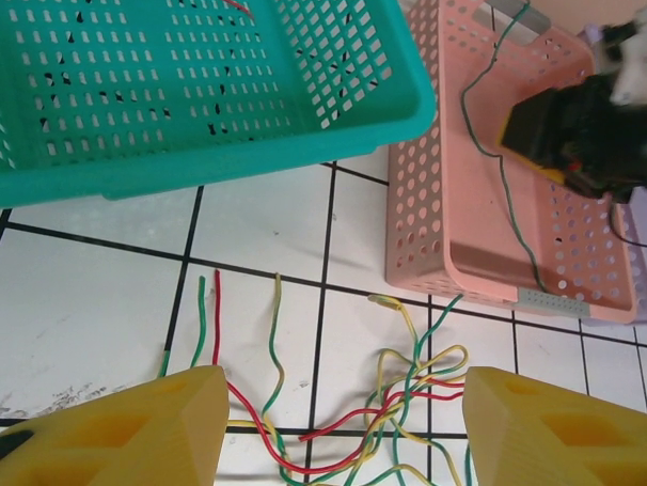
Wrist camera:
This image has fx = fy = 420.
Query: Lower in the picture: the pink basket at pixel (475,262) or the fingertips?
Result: the fingertips
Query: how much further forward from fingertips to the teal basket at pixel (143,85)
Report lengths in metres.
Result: 0.234 m
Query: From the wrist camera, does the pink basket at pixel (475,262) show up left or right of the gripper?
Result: right
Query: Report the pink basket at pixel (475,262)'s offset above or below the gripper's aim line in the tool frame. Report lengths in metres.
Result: down by 0.126 m
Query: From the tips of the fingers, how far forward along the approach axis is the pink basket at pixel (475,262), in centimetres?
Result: 27.0 cm
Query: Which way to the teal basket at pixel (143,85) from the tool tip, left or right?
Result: left
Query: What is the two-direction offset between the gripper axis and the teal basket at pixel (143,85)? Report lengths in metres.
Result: left by 0.138 m and up by 0.034 m
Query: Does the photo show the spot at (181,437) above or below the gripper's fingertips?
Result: below
